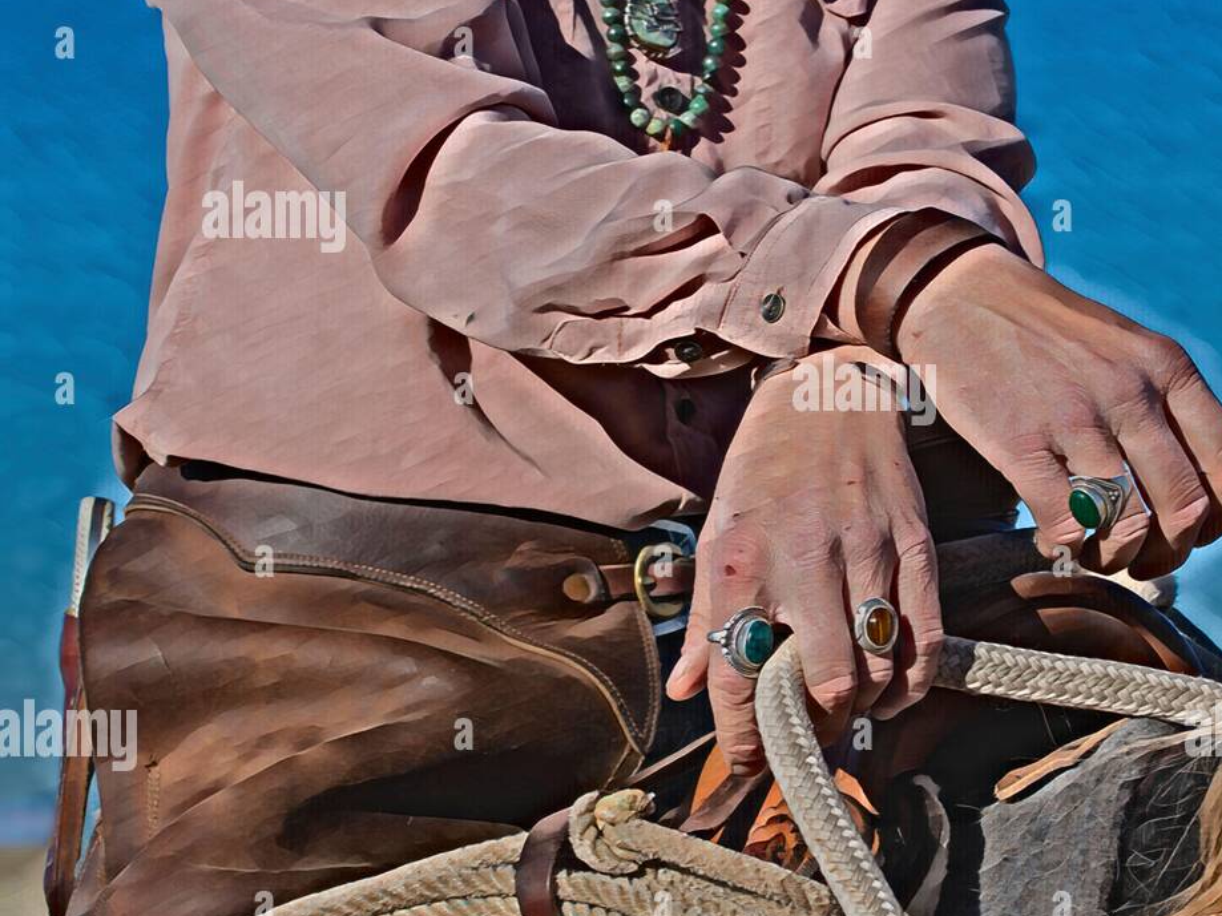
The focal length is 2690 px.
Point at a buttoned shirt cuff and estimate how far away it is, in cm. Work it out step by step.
Pixel: (795, 274)
Opposite edges: (737, 344), (854, 201)
Size in pixels = sqrt((854 - 737)^2 + (344 - 201)^2) = 185 px
Physical size: about 7.3 cm
Depth = focal length * physical size / size in pixels = 2690 * 7.3 / 185 = 106.1 cm
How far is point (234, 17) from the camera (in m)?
1.108
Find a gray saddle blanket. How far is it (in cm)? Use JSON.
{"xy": [1073, 858], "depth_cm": 99.8}
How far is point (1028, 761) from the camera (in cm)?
105.8
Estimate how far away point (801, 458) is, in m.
1.025
